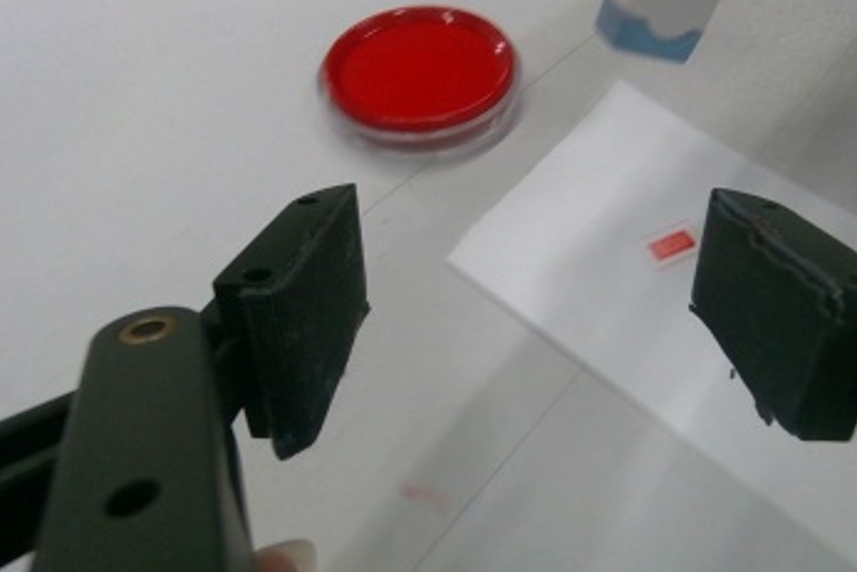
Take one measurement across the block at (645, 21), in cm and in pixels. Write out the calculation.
Real size: about 2.7 cm
Edge pixels: (598, 21), (707, 21)
Apparent size = 707 - 598 = 109 px
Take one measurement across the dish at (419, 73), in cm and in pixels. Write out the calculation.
Real size: about 7.6 cm
Edge pixels: (320, 76), (518, 76)
Apparent size = 518 - 320 = 198 px
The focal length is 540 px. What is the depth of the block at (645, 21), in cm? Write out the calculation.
Distance = focal length * real size / apparent size = 540 * 2.7 / 109 = 13.4 cm
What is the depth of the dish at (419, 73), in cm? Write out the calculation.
Distance = focal length * real size / apparent size = 540 * 7.6 / 198 = 20.7 cm
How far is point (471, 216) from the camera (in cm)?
18.8
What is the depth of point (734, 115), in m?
0.215
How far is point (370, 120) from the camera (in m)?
0.194
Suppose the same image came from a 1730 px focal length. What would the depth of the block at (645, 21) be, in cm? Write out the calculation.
Distance = focal length * real size / apparent size = 1730 * 2.7 / 109 = 42.9 cm
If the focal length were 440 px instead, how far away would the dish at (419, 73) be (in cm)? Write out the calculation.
Distance = focal length * real size / apparent size = 440 * 7.6 / 198 = 16.9 cm
